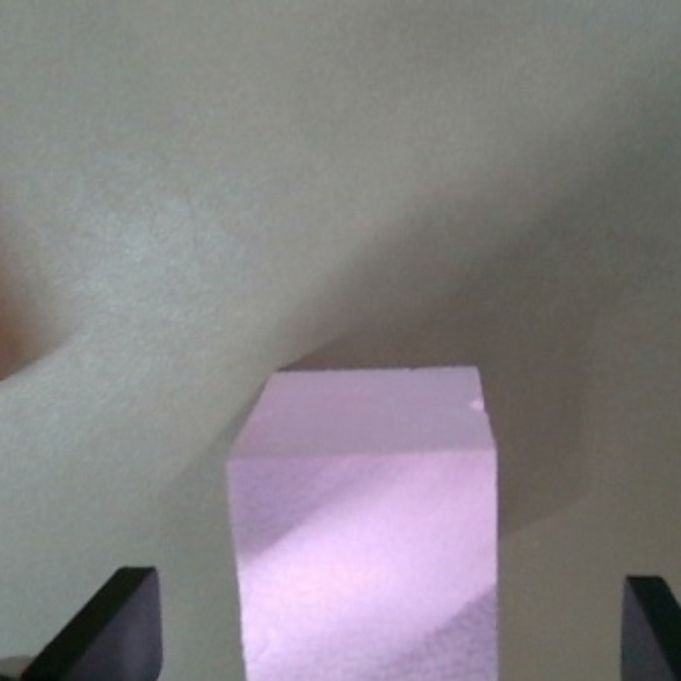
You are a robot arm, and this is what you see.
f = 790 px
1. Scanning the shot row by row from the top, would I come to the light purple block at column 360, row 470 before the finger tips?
Yes.
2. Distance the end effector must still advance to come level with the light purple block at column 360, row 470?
The along-axis distance from the fingertips to the light purple block at column 360, row 470 works out to 0.4 in.
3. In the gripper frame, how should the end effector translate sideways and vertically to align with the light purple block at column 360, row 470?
Aligning the claw with the light purple block at column 360, row 470 in the gripper frame takes 0.3 in to the left and 1.1 in up.
